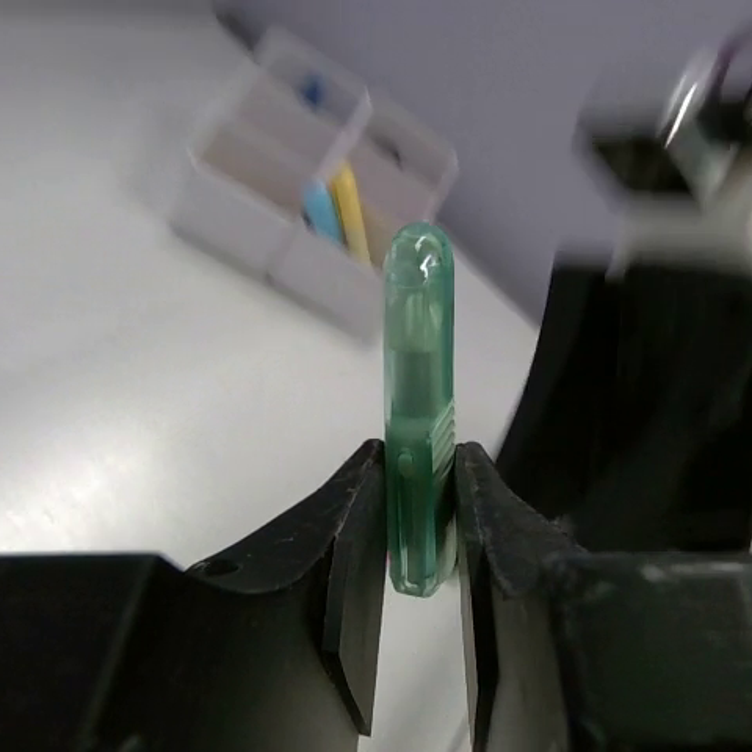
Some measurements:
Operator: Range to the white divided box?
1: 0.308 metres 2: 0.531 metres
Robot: 2
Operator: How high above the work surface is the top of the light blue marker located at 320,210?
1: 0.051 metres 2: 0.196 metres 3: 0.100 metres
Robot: 3
